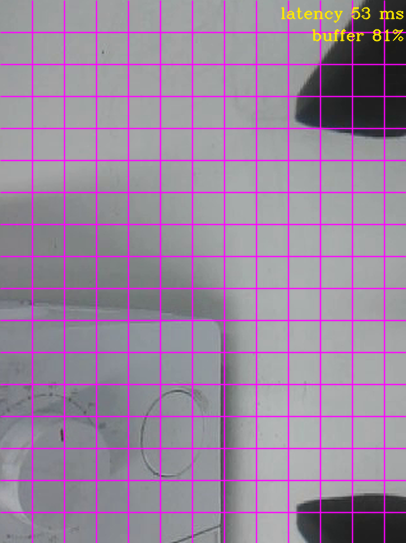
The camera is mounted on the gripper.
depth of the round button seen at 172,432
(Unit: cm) 25.7 centimeters
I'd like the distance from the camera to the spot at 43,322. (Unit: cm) 24.2 centimeters
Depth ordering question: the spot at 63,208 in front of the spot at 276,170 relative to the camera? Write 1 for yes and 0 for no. 0
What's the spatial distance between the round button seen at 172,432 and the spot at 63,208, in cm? 19.9 centimeters
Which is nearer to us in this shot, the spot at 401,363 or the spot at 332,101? the spot at 332,101
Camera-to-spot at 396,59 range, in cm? 9.6 centimeters
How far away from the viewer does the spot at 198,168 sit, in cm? 31.8 centimeters
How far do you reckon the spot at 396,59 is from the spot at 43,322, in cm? 17.8 centimeters
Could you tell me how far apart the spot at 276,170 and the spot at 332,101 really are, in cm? 17.5 centimeters
